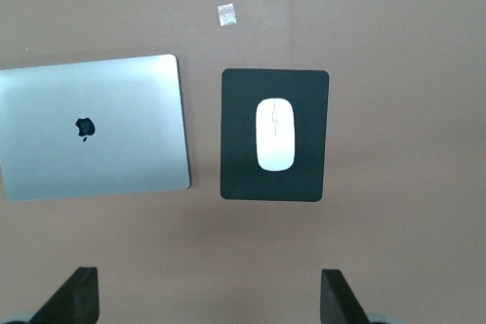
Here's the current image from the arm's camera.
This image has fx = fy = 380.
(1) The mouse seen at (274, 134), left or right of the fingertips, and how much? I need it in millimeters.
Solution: About 73 mm to the right.
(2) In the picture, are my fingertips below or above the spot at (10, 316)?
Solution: The fingertips appear above the spot at (10, 316) in the picture.
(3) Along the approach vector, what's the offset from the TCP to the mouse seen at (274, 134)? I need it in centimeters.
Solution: 43.3 cm along the approach axis.
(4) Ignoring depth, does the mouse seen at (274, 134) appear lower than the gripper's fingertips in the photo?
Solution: No.
